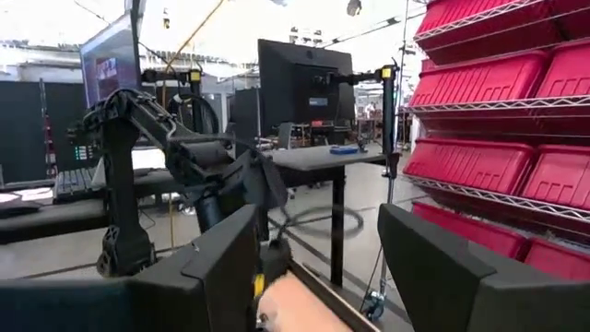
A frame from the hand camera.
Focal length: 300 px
Query: Would you say the spot at pixel (197, 76) is behind the spot at pixel (197, 13), depth-wise, from the camera's view?
Result: No
Query: 200 cm: is the spot at pixel (501, 92) farther than that from the camera?
Result: No
Query: Can you tell how far the spot at pixel (22, 201) is from the camera, in cm? Leave out the unit.
Result: 85
